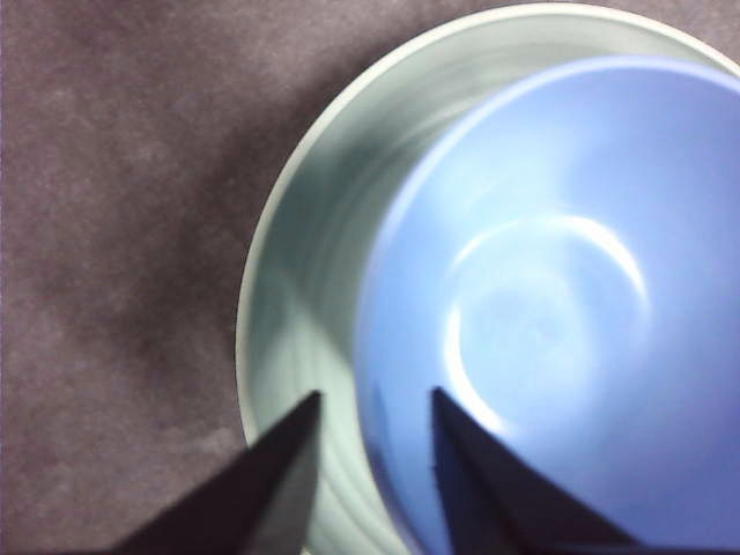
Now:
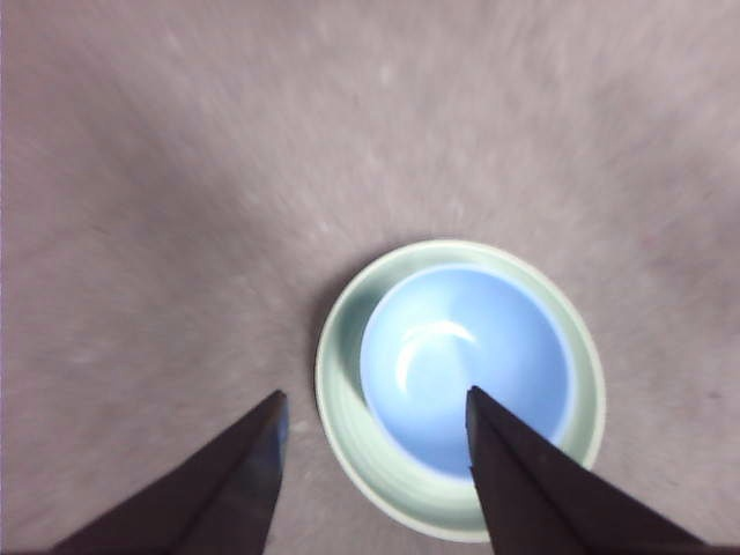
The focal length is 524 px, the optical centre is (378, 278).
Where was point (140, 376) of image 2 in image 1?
out of view
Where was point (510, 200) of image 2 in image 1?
out of view
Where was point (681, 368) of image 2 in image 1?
out of view
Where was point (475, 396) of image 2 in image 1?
on the gripper
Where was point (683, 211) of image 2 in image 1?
out of view
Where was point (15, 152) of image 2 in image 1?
out of view
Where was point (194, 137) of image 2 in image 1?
out of view
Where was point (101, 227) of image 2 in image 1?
out of view
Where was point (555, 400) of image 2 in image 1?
out of view
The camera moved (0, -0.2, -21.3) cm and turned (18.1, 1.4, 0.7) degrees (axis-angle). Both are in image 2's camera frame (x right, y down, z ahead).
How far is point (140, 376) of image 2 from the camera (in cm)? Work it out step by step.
Same point in image 1: out of view, so can't triangulate
Estimated depth ≈ 34.7 cm
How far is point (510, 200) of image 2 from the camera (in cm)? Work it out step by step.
Same point in image 1: out of view, so can't triangulate
Estimated depth ≈ 44.6 cm
